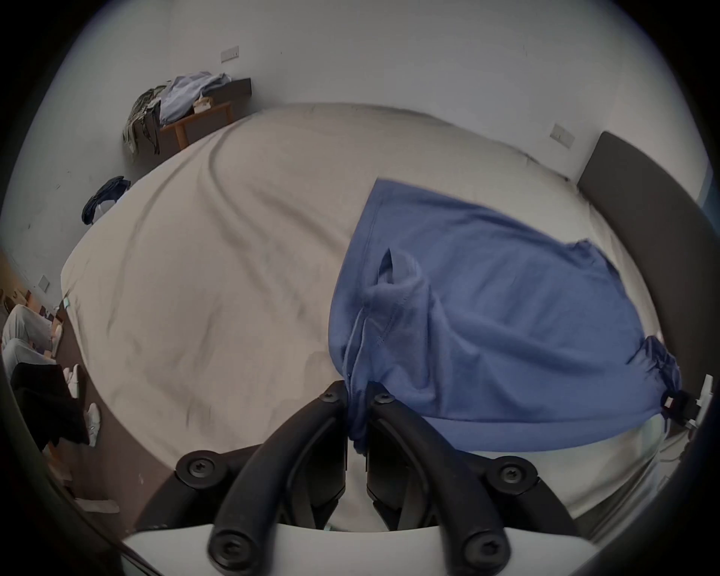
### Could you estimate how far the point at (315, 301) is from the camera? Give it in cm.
19.7 cm.

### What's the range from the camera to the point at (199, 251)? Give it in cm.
22.3 cm.

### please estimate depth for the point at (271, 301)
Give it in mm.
193 mm.

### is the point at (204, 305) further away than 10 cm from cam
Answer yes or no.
Yes.

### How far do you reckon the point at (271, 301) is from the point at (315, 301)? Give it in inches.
1.7 in.

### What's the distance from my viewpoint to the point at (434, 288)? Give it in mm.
208 mm.

